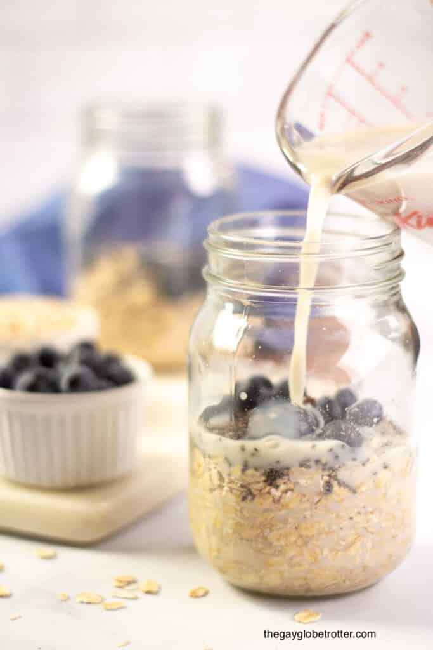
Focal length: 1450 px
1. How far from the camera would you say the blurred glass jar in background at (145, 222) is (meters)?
Somewhere near 0.746 meters.
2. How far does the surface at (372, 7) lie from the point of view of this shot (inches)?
Roughly 19.2 inches.
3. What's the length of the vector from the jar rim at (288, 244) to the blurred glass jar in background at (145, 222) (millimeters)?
Best guess: 274 millimeters.
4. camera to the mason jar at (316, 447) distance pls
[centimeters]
Close to 47.5 centimeters.
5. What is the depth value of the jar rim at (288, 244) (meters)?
0.480 meters.
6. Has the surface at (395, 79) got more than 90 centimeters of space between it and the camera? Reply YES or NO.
NO
